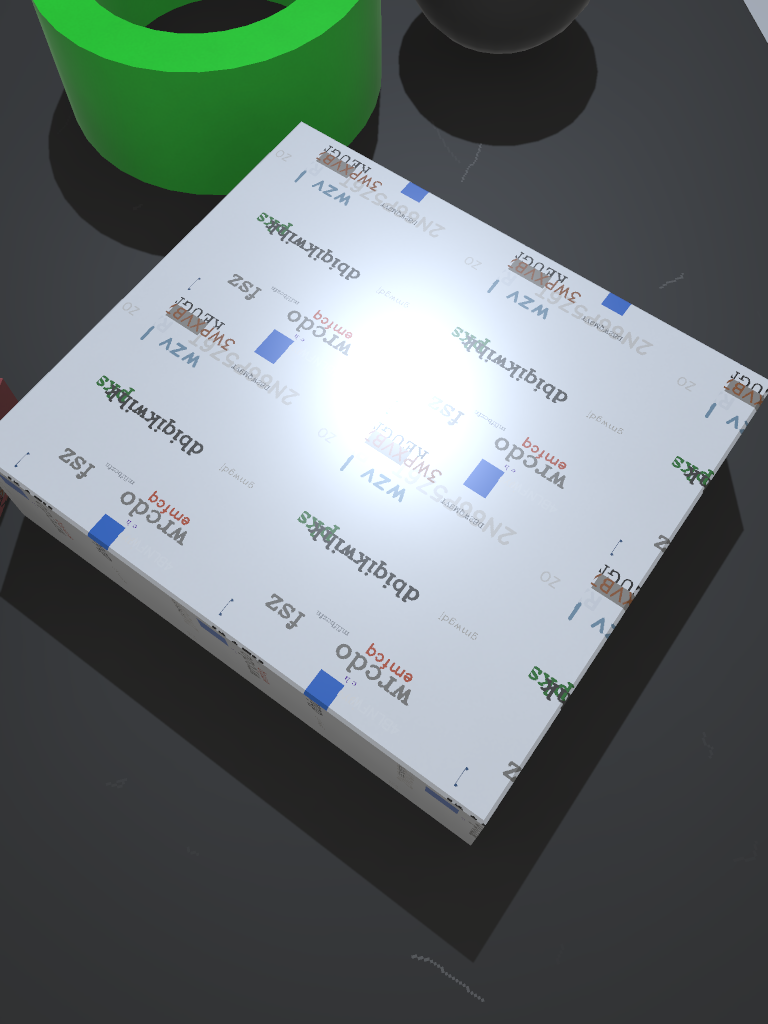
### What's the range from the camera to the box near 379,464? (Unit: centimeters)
23.2 cm

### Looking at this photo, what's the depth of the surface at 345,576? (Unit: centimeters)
22.0 cm

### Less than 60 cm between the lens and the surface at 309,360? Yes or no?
yes

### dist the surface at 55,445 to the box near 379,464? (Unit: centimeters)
7.7 cm

